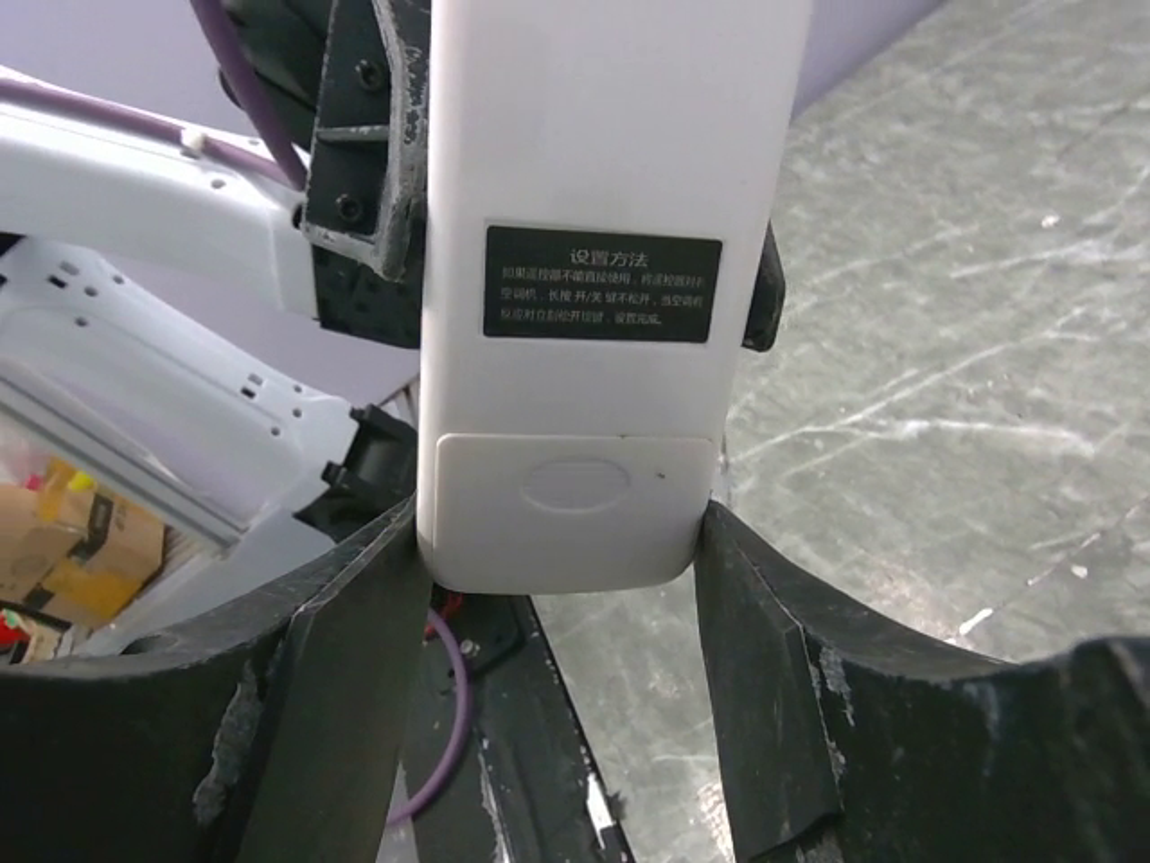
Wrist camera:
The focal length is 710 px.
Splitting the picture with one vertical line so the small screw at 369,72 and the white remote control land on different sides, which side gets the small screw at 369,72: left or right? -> left
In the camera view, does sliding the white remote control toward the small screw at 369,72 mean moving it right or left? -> left
